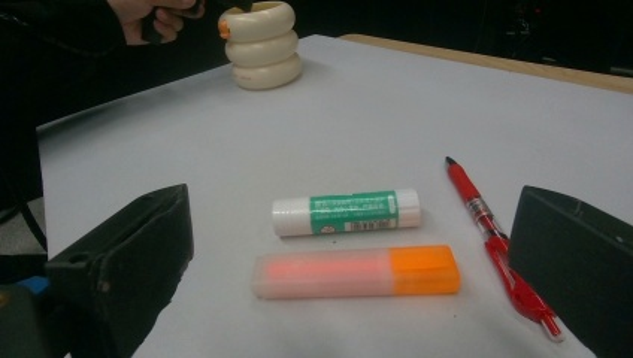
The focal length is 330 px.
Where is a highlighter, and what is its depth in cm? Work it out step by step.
Pixel: (414, 270)
Edge pixels: (252, 279), (458, 268)
Size in pixels = √((458 − 252)² + (279 − 268)²) = 206 px
Actual size ≈ 11.4 cm
Depth = focal length × actual size / size in pixels = 330 × 11.4 / 206 = 18.3 cm
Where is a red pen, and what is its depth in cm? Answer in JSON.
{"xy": [530, 306], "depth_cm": 15.9}
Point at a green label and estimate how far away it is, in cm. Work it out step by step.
Pixel: (363, 212)
Edge pixels: (310, 216), (398, 209)
Size in pixels = √((398 − 310)² + (216 − 209)²) = 88 px
Actual size ≈ 5.6 cm
Depth = focal length × actual size / size in pixels = 330 × 5.6 / 88 = 21.0 cm
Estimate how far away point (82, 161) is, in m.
0.355
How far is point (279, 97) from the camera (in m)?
0.427
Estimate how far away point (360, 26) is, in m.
1.481
